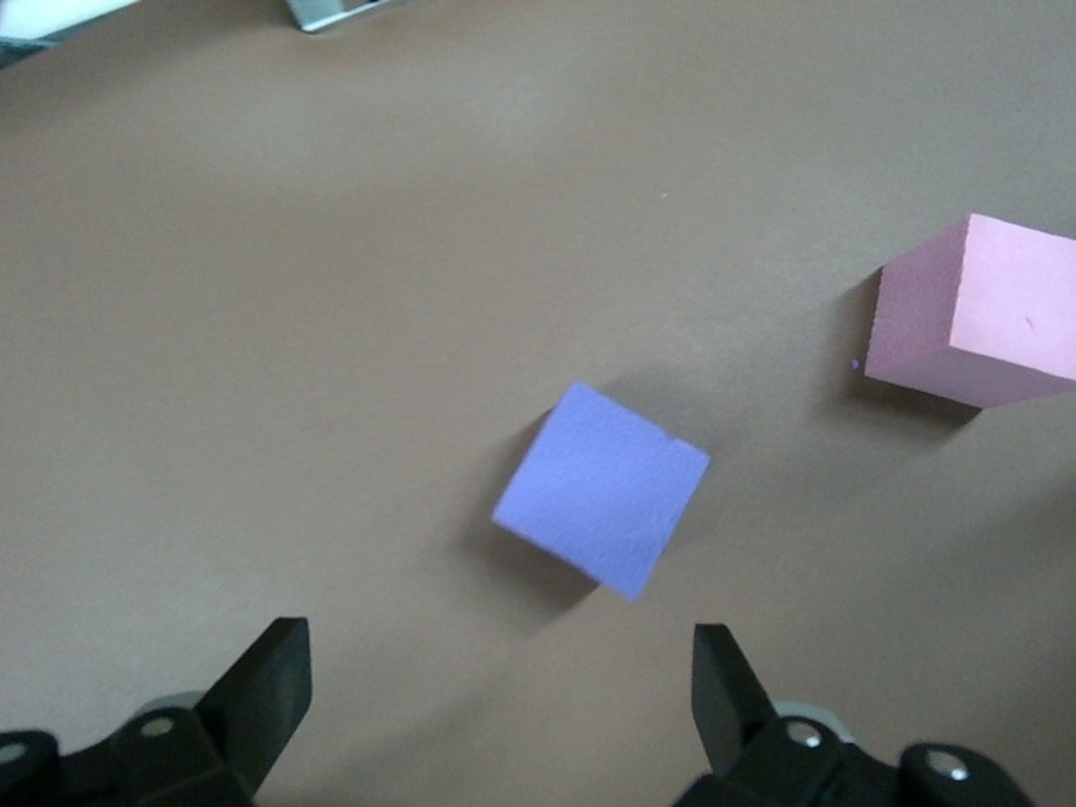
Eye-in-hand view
In which horizontal direction must the pink block @ [977, 306] be translated to be centred in the frame? left
Considering the gripper fingers open to 3.2 cm, is the purple block @ [599, 491] narrow enough to fit between them? nope
Taking the pink block @ [977, 306] as the reference point, is the purple block @ [599, 491] to the right or to the left in the picture? left
Toward the purple block @ [599, 491] in the image: is the pink block @ [977, 306] moved up or down? down
